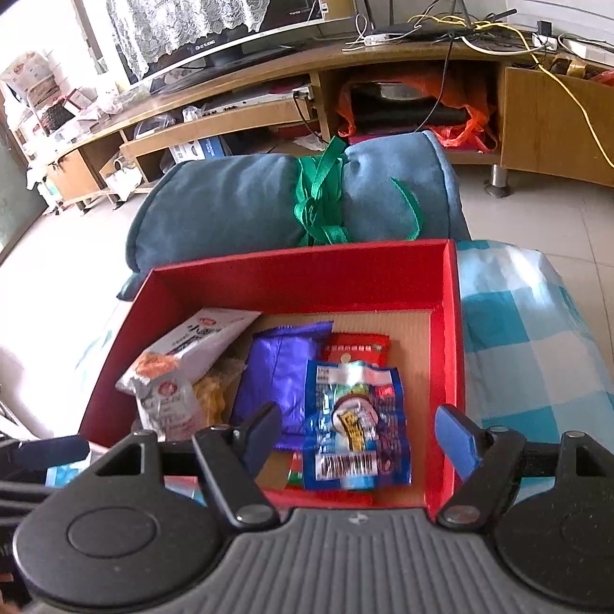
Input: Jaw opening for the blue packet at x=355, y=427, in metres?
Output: 0.066 metres
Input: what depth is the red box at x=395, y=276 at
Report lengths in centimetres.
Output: 26.9 centimetres
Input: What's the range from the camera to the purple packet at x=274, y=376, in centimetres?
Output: 25.9 centimetres
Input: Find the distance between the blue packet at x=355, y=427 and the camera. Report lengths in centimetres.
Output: 21.6 centimetres
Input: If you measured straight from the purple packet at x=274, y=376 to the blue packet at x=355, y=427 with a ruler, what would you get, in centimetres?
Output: 8.0 centimetres
